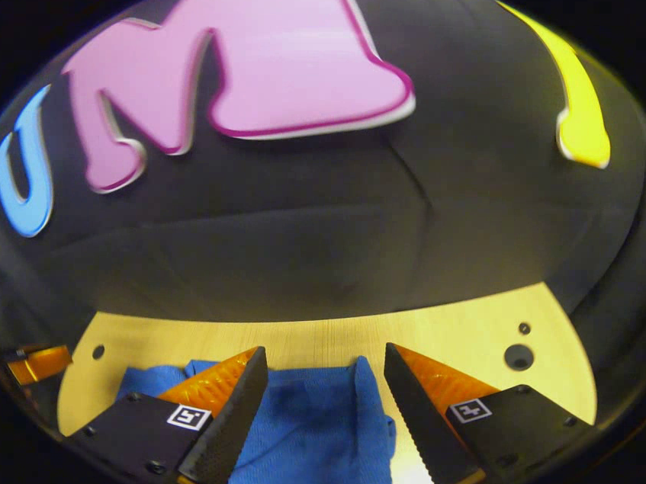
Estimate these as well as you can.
Question: Is the point at (x=375, y=216) at a shallower depth than the point at (x=226, y=354)?
a. No
b. Yes
Answer: b

Question: So how far is the point at (x=226, y=354) from the point at (x=168, y=219)?
a. 8 centimetres
b. 14 centimetres
c. 4 centimetres
d. 26 centimetres
Answer: d

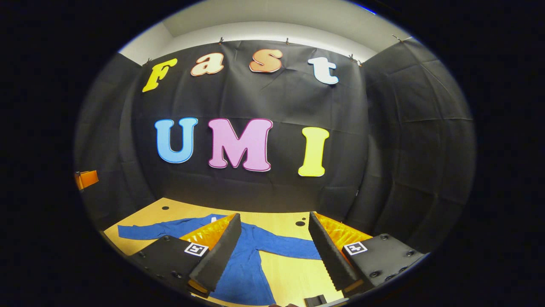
Question: Is the point at (x=185, y=123) at a shallower depth than the point at (x=323, y=190)?
a. Yes
b. No
Answer: a

Question: So how far is the point at (x=323, y=190) from the point at (x=267, y=163)?
a. 21 centimetres
b. 41 centimetres
Answer: b

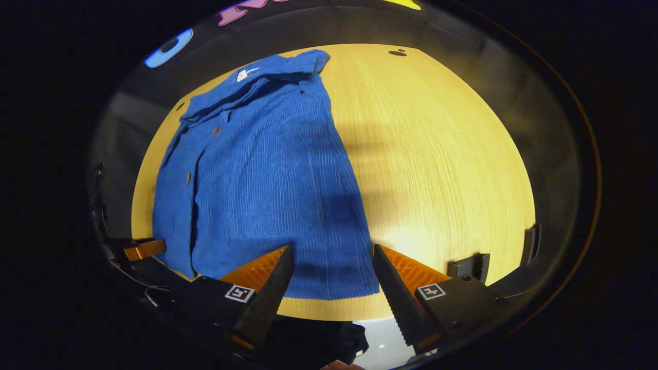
Question: Is the point at (x=235, y=176) at a shallower depth than the point at (x=452, y=262)?
a. Yes
b. No
Answer: b

Question: So how far is the point at (x=323, y=168) from the point at (x=337, y=92)?
a. 8 centimetres
b. 17 centimetres
Answer: b

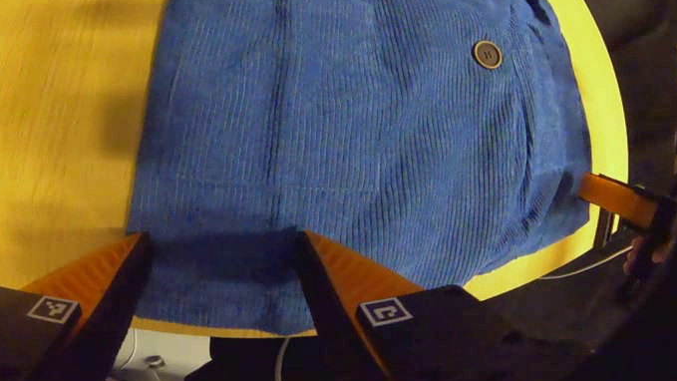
Question: Is the point at (x=419, y=182) at a shallower depth than the point at (x=99, y=212)?
a. Yes
b. No
Answer: b

Question: So how far is the point at (x=336, y=25) from the point at (x=99, y=212)?
a. 39 centimetres
b. 18 centimetres
c. 8 centimetres
Answer: b

